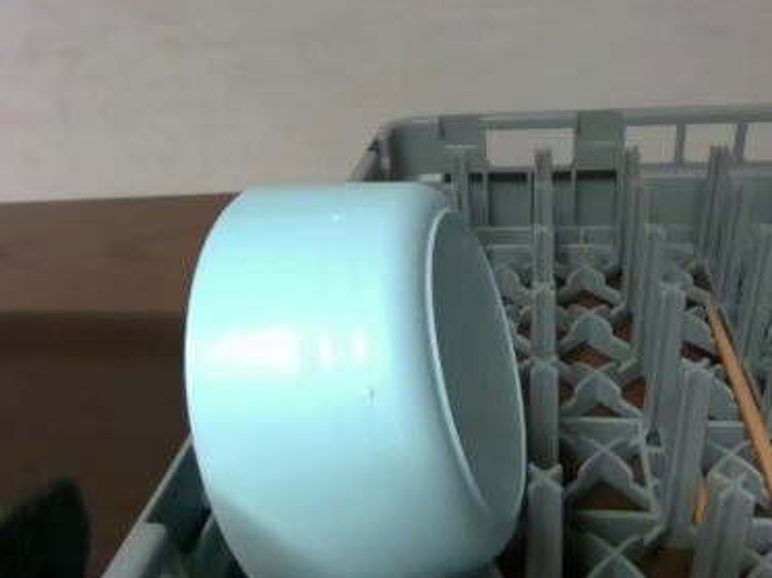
| the white bowl at <354, 398> horizontal offset from tool tip | left by 17 millimeters |
| depth of the white bowl at <354, 398> | 134 millimeters |
